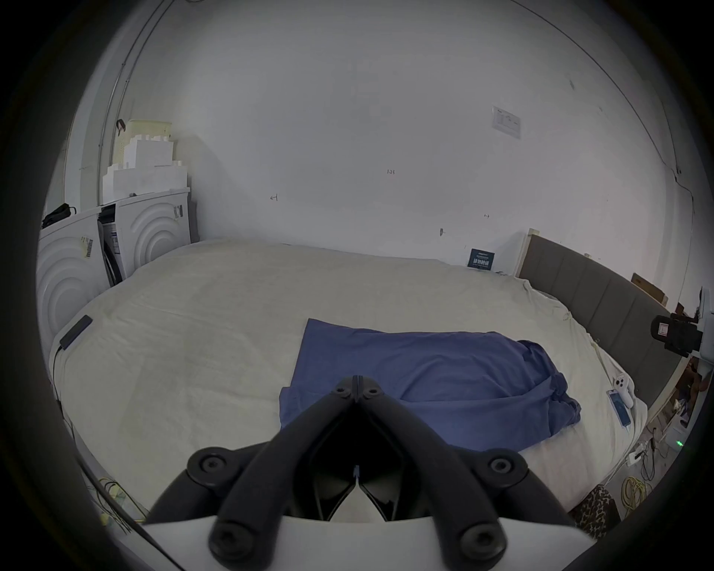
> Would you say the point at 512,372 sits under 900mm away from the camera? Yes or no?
Yes.
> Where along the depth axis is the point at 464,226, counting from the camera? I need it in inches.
About 43.9in.
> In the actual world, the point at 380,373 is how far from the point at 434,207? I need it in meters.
About 1.004m.
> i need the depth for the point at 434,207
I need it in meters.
About 1.083m.
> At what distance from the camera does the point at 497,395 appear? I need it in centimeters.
About 34.4cm.
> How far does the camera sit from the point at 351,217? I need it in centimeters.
About 113.5cm.
